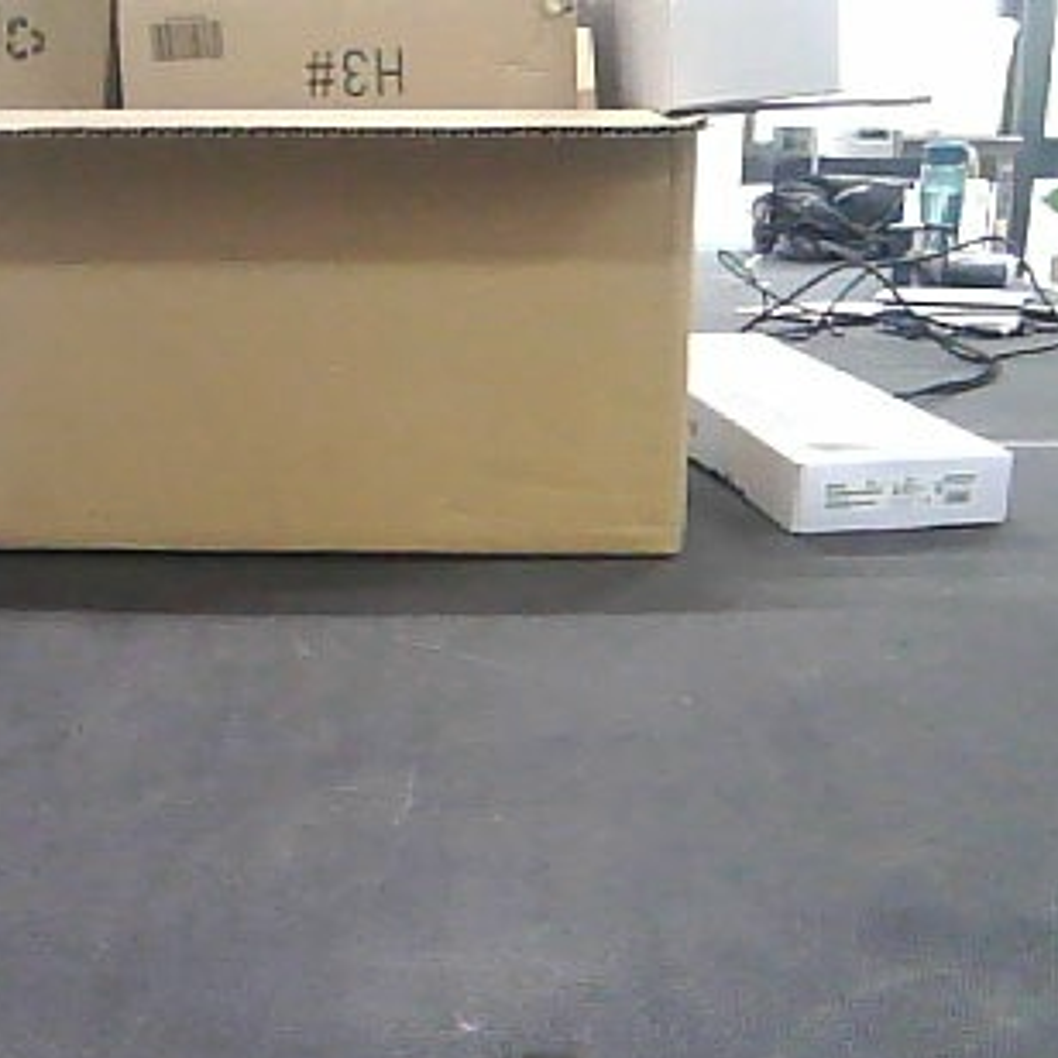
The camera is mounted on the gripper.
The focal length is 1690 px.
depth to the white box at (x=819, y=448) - 1075 mm
